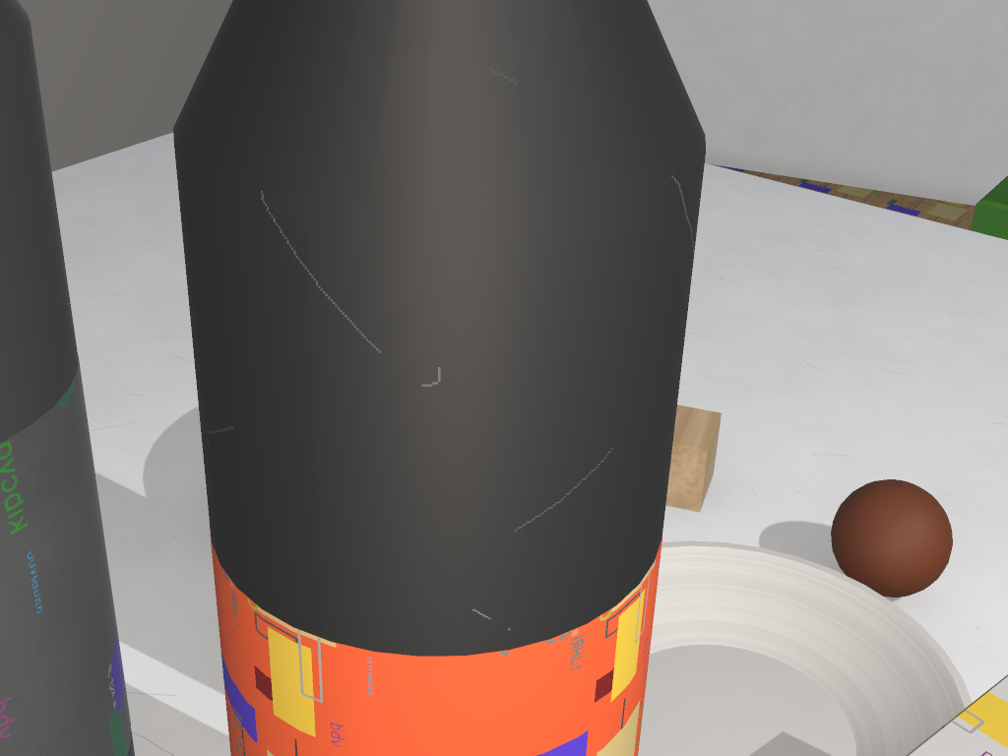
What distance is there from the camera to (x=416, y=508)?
0.673 feet

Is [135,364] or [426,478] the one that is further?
[135,364]

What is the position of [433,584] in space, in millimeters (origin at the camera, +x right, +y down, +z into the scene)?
(-11, 33, 212)

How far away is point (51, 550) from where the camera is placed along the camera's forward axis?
0.295 metres

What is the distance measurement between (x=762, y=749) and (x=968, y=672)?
8.9 centimetres

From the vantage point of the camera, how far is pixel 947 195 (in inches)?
106.40

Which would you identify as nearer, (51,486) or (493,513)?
(493,513)

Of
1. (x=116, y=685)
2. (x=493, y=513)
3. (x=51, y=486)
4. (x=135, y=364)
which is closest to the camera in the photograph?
(x=493, y=513)

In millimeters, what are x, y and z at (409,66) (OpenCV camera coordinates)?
(-13, -43, 181)

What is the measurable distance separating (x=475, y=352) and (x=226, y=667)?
0.100 metres

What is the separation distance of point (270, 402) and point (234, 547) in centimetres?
3.7

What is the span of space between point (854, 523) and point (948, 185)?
7.873 feet

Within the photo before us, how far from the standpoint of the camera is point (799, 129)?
275.1 centimetres

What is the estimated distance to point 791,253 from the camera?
29.91 inches

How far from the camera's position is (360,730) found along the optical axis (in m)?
0.230

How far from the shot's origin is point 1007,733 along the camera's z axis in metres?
0.317

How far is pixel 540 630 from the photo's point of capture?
0.731 feet
